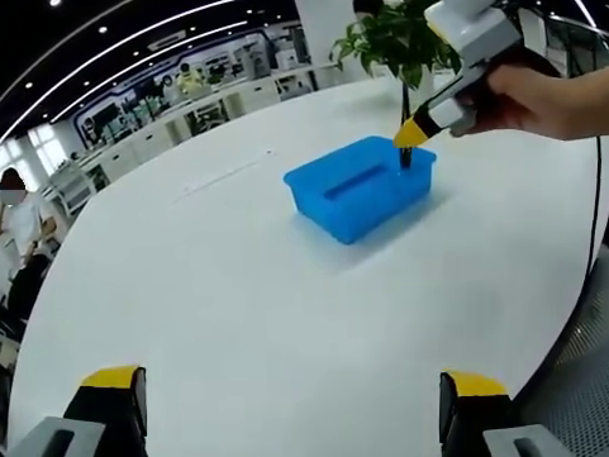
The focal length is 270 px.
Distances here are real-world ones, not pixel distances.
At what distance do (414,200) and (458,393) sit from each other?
279 mm

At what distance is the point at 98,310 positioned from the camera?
298 millimetres

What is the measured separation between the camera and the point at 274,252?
0.311 m

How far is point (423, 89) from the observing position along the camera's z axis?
0.609 metres

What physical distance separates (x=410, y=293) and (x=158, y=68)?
5505 millimetres

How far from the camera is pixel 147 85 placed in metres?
3.860

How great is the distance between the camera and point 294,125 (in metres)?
0.692

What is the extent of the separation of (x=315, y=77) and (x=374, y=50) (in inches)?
122.87

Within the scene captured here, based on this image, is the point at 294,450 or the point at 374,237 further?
the point at 374,237

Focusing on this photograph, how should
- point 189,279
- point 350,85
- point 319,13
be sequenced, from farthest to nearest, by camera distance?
1. point 319,13
2. point 350,85
3. point 189,279

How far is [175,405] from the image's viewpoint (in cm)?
17.8

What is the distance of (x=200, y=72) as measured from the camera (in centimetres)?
417.1

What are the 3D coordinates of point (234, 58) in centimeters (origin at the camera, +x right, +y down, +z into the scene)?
(-131.1, -332.1, 430.2)

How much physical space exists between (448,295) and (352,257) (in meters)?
0.107

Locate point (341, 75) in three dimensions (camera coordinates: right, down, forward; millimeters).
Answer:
(461, -1882, 2868)

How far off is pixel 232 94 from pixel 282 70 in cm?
95.7

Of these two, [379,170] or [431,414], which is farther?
[379,170]

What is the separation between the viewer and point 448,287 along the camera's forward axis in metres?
0.216

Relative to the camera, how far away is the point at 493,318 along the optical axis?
177 millimetres

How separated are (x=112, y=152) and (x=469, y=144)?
8.814 feet

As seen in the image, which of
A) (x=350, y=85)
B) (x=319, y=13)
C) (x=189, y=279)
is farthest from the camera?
(x=319, y=13)

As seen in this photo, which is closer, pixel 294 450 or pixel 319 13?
pixel 294 450

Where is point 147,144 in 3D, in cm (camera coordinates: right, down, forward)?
(-145.8, -80.5, 210.3)
